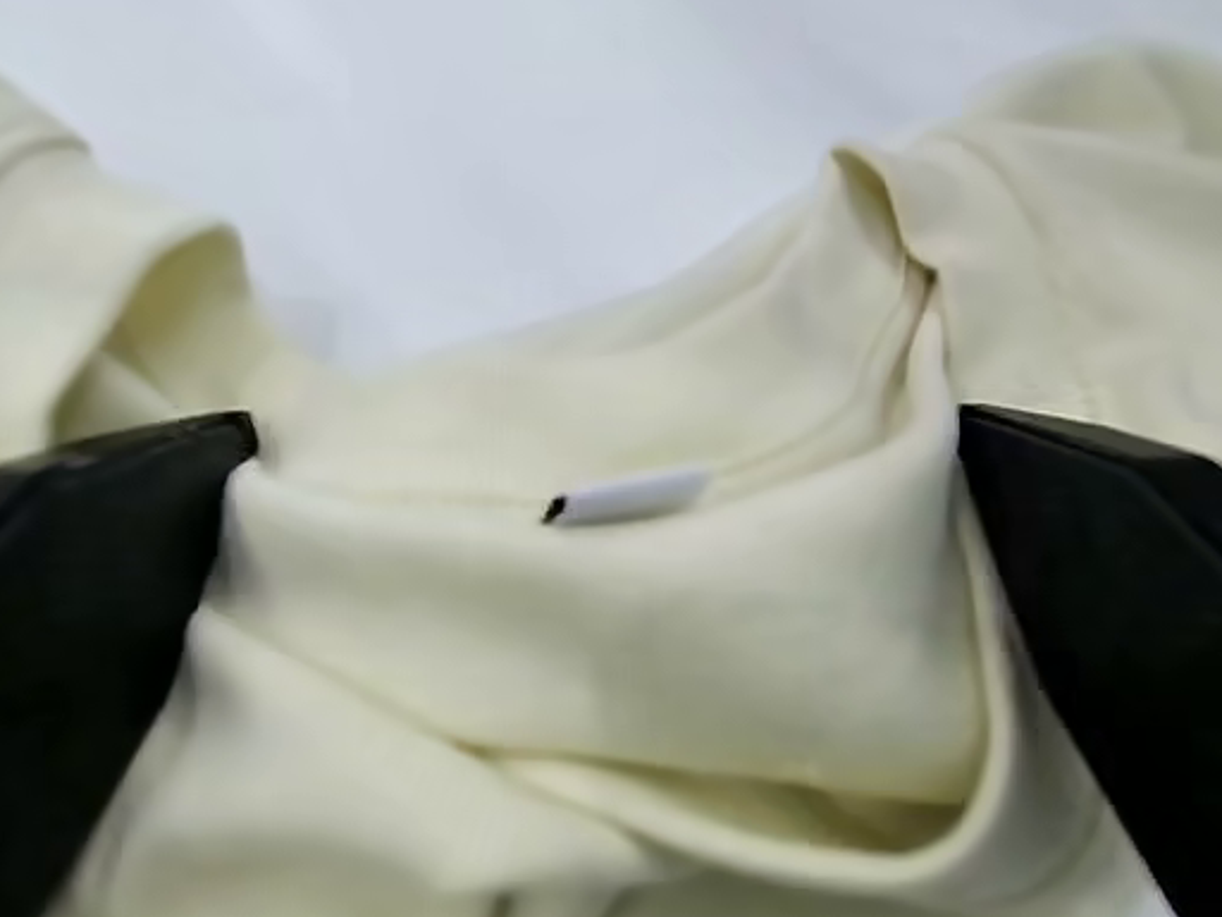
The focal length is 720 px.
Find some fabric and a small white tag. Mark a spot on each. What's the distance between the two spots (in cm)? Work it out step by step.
Fabric: pixel (743, 724), depth ≈ 6.9 cm
Small white tag: pixel (652, 493), depth ≈ 8.3 cm
Offset in the image plane ≈ 2.2 cm
Depth offset = 8.3 - 6.9 = 1.4 cm
Distance = √(offset in the image plane² + depth offset²) = √(2.2² + 1.4²) = 2.6 cm
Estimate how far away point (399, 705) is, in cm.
7.4
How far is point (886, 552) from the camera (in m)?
0.077
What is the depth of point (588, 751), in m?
0.070
